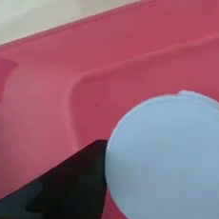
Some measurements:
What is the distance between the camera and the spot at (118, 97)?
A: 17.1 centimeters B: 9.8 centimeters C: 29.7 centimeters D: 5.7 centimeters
A
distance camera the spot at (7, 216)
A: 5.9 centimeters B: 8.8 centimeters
A
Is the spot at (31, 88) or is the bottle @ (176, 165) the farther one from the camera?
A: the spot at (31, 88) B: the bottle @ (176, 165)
A
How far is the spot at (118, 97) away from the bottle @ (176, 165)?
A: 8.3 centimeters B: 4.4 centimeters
A
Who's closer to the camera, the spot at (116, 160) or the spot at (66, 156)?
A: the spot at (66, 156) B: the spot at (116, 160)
B
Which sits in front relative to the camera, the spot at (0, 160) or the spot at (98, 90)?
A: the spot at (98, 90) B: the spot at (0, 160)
B
